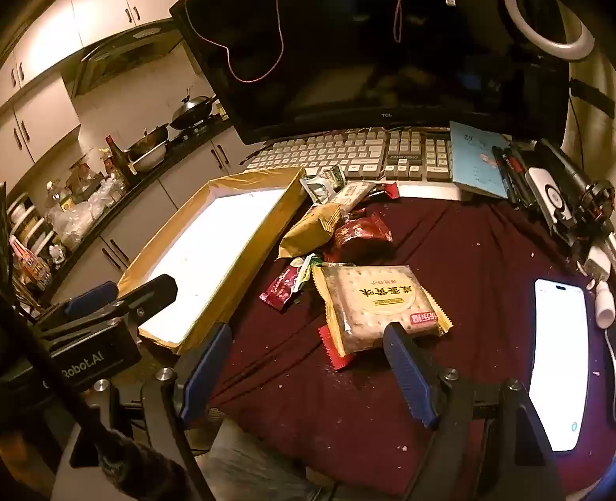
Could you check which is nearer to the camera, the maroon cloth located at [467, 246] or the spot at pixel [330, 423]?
The spot at pixel [330, 423]
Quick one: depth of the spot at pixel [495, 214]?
9.2 in
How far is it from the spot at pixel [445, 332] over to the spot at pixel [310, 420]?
4.9 in
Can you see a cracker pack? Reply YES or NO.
YES
